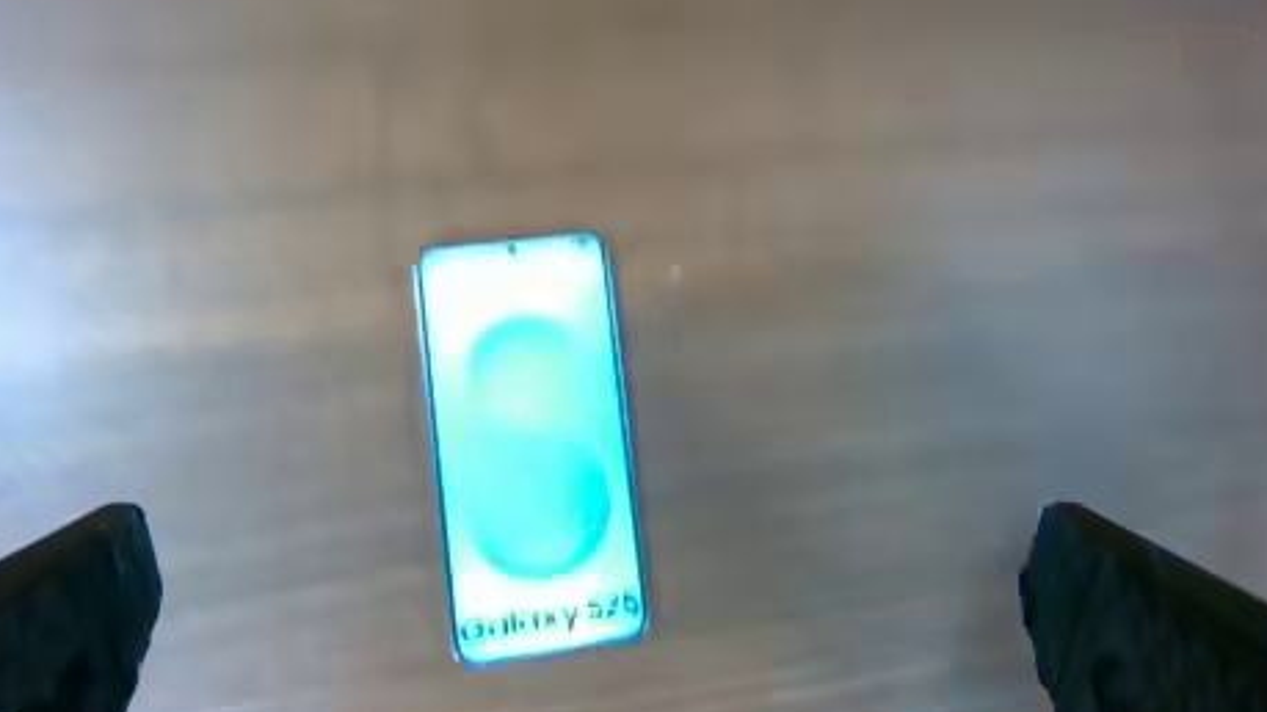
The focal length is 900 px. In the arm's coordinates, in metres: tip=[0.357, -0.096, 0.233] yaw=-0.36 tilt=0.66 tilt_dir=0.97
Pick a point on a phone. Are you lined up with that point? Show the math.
Phone: at (520, 327)
Going straight down, the gripper lands at: (471, 439)
Error right in the image ≈ 0.016 m
Error up in the image ≈ 0.041 m
Image right, in the arm's axes = (cos(yaw), sin(yaw)) = (cos(-0.36), sin(-0.36)) = (0.936, -0.352)
Image up, in the arm's axes = (-sin(yaw), cos(yaw)) = (0.352, 0.936)
Move = error right × image right + error up × image up = 0.016 × (0.936, -0.352) + 0.041 × (0.352, 0.936) = (0.029, 0.033) m
Goal = tip + move = (0.357, -0.096) + (0.029, 0.033) = (0.386, -0.063) m
Distance to move = √(0.029² + 0.033²) = 0.044 m
Lined up (within 0.02 m)? 0.044 ≥ 0.02, so no
